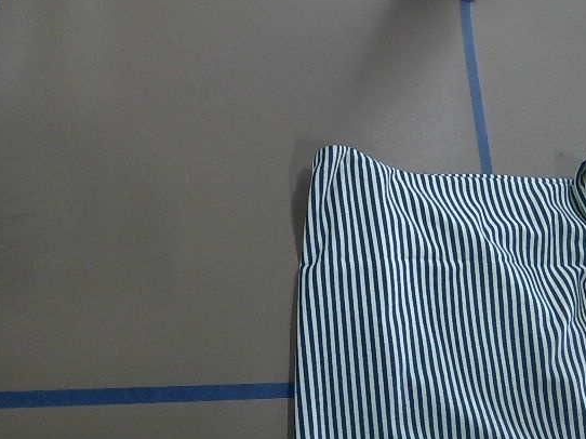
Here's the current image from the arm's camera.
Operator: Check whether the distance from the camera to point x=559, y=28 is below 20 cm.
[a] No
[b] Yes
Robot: a
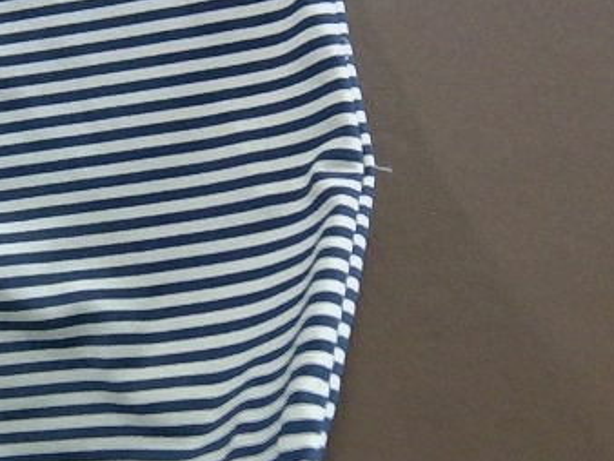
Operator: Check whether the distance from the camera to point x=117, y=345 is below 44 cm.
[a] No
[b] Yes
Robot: b
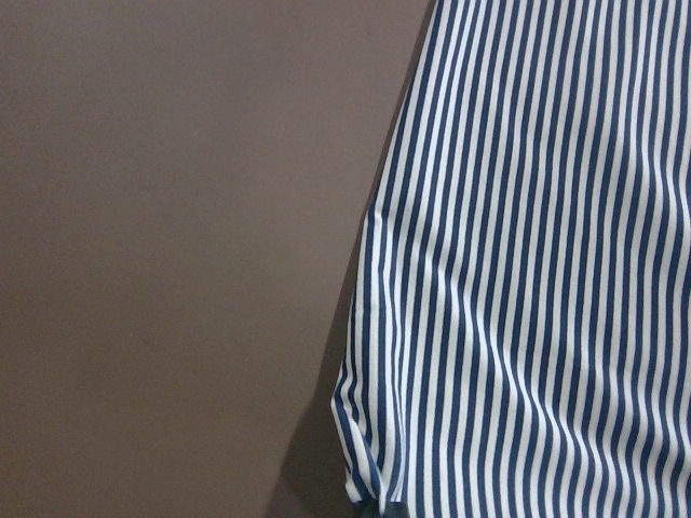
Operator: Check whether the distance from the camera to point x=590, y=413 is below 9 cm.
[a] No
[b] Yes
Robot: a
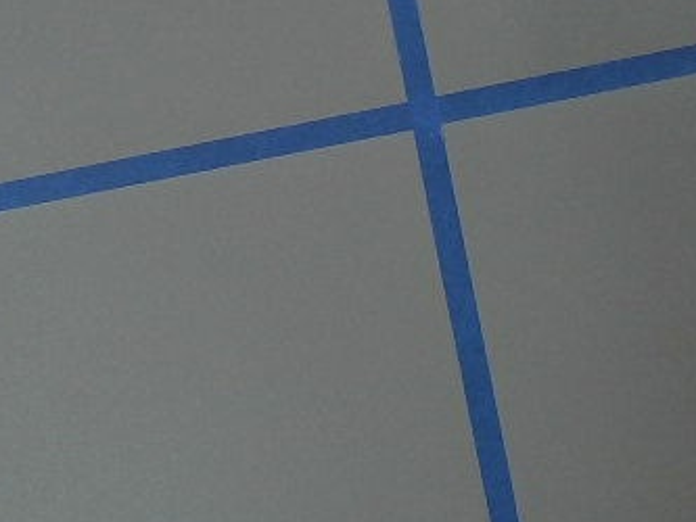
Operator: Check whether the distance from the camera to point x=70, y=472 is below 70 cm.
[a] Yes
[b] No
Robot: a
